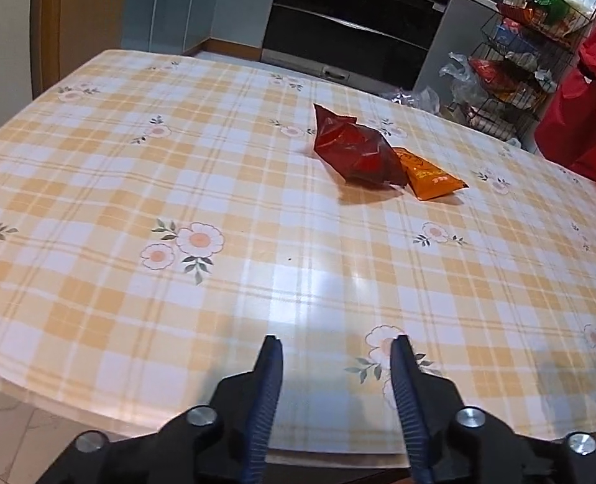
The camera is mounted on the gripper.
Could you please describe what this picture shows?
A robot gripper reaches over a table with a checked, flowered covering, on which lie a crumpled dark red wrapper and a small orange packet, with cabinets and a wire rack of bags in the background.
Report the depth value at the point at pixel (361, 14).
~177.8 cm
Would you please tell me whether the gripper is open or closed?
The gripper is open.
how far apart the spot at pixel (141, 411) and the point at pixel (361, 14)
~210.4 cm
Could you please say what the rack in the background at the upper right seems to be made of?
Metal wire, it seems.
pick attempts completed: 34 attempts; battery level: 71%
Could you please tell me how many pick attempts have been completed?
34 pick attempts have been completed.
